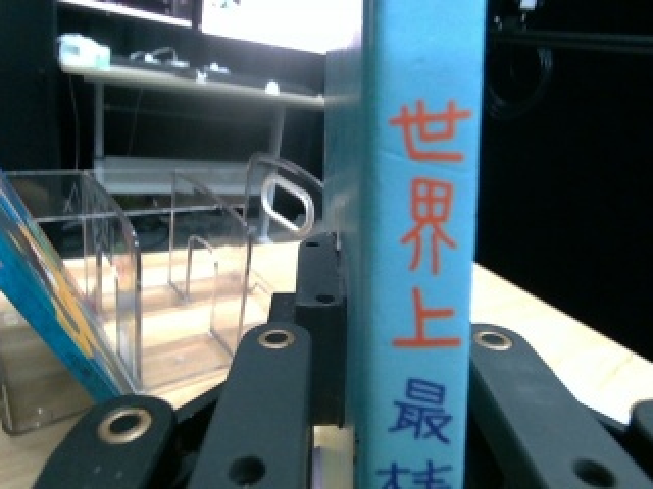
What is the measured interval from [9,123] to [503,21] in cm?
162.7

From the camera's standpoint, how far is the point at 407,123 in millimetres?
52

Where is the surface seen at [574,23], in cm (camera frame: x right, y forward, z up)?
(73.8, 133.1, 66.0)

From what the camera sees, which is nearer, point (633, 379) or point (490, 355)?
point (490, 355)

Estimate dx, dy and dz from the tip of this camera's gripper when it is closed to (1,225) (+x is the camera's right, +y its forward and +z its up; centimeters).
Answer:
(-13.5, 5.6, 1.5)

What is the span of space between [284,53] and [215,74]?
0.513m

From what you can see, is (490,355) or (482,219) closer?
(490,355)

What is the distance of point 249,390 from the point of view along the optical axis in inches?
2.46

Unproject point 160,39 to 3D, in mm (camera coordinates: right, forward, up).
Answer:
(-652, 1706, 803)

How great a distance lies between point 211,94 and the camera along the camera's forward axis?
144.9 centimetres

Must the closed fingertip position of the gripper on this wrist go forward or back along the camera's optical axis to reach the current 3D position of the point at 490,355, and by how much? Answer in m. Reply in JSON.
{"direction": "back", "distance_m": 0.040}

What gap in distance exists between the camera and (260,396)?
0.201 feet

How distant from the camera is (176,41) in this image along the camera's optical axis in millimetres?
1737

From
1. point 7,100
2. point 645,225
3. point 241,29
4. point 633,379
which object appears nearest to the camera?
point 633,379

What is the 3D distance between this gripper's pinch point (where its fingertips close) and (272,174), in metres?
0.326

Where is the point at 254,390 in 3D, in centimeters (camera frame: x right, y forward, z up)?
(-1.0, 6.3, -2.1)

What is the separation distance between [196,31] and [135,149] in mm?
538

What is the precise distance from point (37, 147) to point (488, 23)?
4.987 ft

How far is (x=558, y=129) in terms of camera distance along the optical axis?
1.386m

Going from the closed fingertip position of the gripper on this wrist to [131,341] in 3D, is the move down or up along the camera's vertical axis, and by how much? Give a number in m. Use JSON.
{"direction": "down", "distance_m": 0.061}

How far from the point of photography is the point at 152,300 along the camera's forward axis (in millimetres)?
425

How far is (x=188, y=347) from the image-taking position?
1.224 feet

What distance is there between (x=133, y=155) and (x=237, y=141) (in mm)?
453

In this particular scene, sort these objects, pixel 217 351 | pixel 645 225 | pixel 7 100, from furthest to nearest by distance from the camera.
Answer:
pixel 7 100 > pixel 645 225 > pixel 217 351

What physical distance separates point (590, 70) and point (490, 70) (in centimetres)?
35.0

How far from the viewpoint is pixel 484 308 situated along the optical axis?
1.809 feet

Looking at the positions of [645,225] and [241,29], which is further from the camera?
[241,29]
